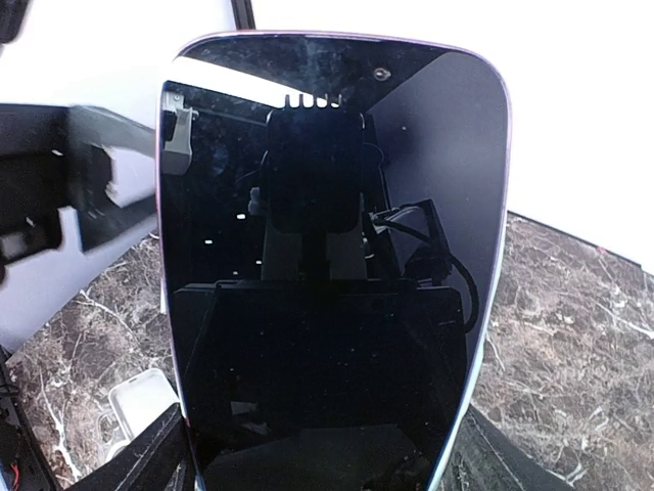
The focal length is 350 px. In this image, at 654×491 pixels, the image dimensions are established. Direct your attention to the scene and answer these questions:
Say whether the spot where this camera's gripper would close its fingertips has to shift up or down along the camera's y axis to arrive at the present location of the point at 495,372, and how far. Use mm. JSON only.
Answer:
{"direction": "down", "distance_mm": 88}

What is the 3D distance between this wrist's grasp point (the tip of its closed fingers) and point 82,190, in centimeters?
12.5

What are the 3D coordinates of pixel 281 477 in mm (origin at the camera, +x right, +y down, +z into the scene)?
(-9, 61, 78)

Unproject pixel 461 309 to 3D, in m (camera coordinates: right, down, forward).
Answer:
(0.031, 0.013, 0.070)

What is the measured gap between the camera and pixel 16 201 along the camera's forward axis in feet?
0.357

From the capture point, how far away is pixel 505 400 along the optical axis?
12.32 inches

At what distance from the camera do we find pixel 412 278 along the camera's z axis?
6.8 centimetres

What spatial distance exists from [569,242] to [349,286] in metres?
0.557

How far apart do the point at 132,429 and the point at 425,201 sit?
40.5cm

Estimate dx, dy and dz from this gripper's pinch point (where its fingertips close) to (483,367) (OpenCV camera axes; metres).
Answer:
(0.185, 0.083, 0.252)

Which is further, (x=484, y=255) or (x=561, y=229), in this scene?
(x=561, y=229)

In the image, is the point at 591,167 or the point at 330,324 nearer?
the point at 330,324

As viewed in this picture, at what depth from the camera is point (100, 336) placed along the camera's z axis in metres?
0.425

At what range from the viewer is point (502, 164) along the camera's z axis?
6.2 centimetres

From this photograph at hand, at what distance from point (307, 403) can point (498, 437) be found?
4.8 centimetres

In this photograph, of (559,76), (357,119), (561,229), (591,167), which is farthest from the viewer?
(561,229)

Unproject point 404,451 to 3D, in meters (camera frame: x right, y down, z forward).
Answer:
(0.022, 0.052, 0.077)

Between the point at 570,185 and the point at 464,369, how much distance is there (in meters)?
0.541

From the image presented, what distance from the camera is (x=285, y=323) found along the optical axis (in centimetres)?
6.9

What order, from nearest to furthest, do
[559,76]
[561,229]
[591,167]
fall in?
[559,76] → [591,167] → [561,229]

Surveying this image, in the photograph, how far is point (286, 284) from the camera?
6.8cm

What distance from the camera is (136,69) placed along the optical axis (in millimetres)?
494

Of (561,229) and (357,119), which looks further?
(561,229)

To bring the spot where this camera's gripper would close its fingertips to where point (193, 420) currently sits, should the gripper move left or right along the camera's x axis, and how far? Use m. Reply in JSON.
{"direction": "left", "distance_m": 0.031}

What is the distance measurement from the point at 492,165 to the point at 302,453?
0.079 metres

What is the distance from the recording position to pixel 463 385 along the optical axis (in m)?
0.074

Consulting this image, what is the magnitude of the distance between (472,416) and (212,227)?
0.269 ft
